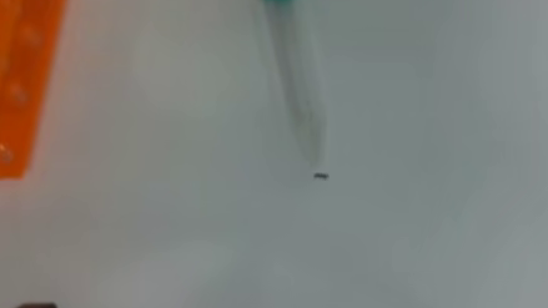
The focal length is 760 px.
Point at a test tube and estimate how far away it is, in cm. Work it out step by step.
Pixel: (293, 71)
Edge pixels: (279, 76), (317, 68)
Span in pixels = √((317 - 279)² + (76 - 68)²) = 39 px
Actual span ≈ 2.1 cm
Distance from the camera = focal length × actual span / span in pixels = 760 × 2.1 / 39 = 40.9 cm
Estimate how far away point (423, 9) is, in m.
0.430
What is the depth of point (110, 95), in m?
0.420
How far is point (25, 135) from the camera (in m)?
0.406
